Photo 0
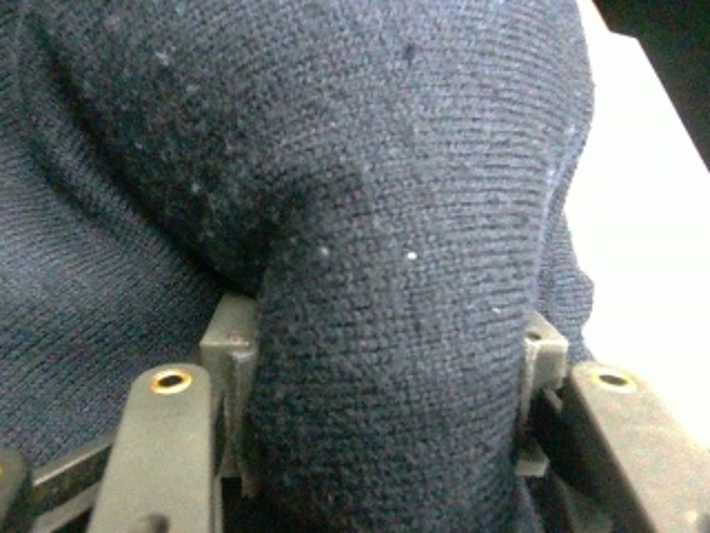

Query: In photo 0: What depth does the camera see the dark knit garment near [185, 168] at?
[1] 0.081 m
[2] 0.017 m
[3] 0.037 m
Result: 1
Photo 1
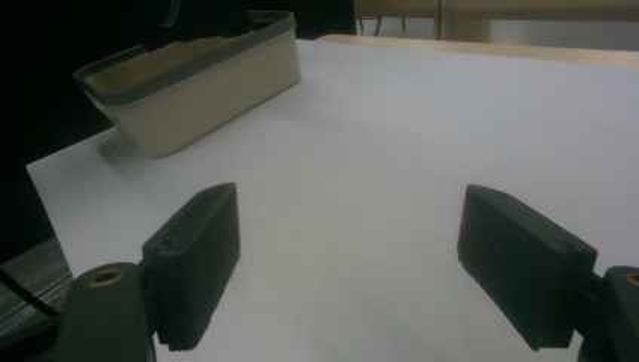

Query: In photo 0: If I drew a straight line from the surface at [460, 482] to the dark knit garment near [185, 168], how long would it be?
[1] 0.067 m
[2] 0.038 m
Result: 1
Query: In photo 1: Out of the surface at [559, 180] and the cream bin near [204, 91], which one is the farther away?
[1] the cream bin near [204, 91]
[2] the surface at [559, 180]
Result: 1
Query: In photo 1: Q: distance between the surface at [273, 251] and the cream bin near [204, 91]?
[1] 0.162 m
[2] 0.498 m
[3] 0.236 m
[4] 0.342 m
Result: 3
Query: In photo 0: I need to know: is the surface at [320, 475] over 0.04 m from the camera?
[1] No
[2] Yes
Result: 2
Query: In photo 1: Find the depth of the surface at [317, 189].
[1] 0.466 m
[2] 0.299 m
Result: 2
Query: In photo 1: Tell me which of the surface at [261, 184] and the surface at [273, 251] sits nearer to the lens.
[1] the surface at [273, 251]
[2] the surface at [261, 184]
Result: 1
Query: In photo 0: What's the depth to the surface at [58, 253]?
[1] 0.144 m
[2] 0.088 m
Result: 2
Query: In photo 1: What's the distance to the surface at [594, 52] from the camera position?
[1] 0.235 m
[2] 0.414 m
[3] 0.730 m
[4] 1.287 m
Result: 2
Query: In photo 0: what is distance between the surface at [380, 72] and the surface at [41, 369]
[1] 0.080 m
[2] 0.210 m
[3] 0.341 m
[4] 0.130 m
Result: 1
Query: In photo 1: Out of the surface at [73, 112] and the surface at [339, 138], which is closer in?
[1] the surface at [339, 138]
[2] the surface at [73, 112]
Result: 1
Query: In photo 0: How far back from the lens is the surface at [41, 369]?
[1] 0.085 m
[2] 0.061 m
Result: 1
